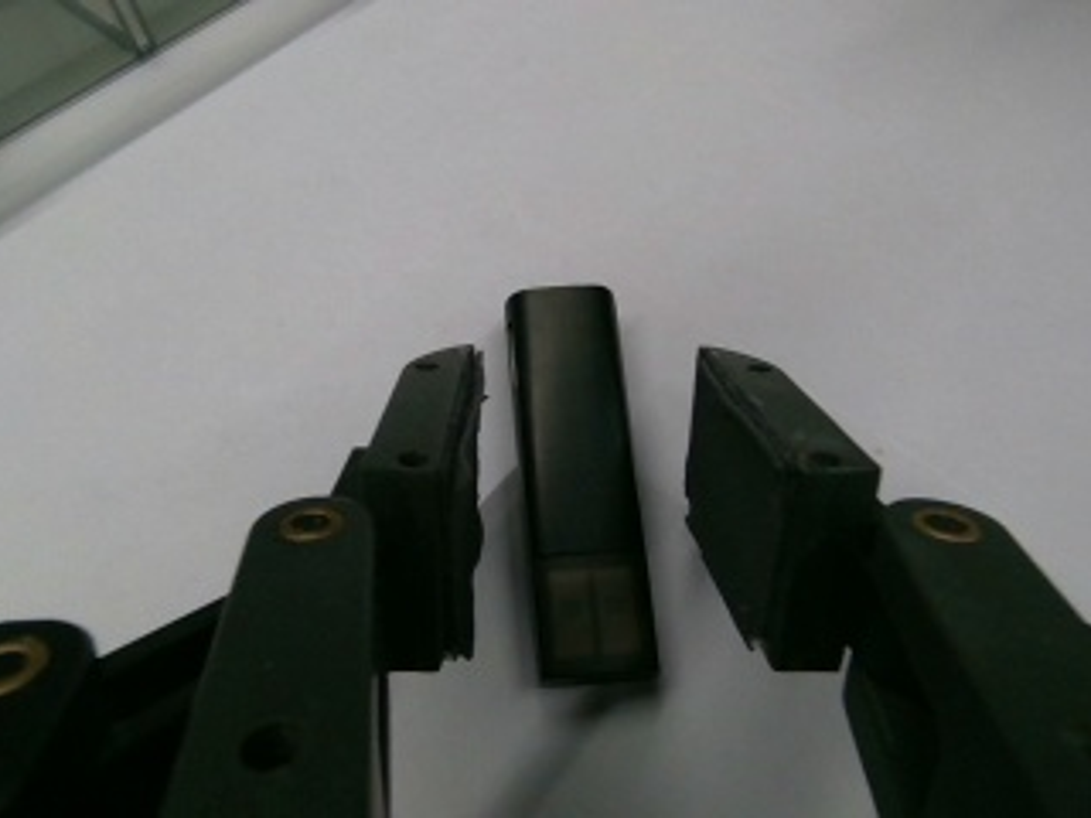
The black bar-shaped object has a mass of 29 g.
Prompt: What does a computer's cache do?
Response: It keeps frequently used data close at hand so it can be accessed faster.

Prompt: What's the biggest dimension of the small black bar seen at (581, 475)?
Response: 6.1 centimetres

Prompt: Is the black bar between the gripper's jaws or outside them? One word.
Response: Between

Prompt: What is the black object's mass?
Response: 29 g

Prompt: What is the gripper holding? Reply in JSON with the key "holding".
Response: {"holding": null}

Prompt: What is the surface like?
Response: It is a plain, smooth, whitish surface.

